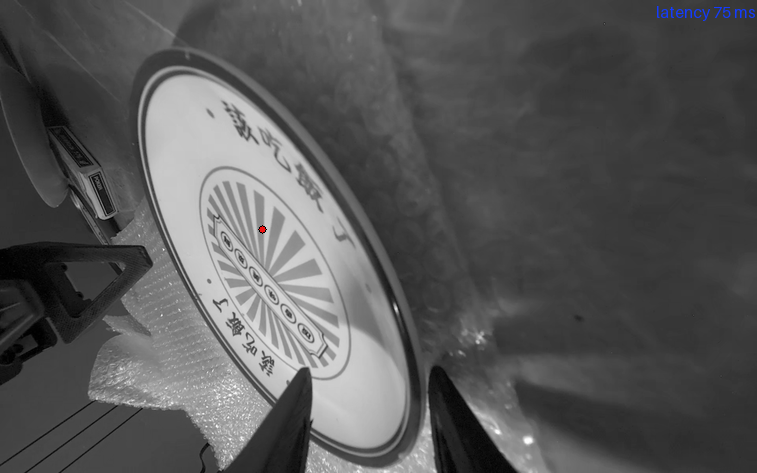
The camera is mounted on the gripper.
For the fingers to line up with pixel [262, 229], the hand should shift 5 cm to the left.
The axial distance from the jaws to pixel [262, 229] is 5 cm.
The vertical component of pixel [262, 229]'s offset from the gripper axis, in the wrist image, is 3 cm up.
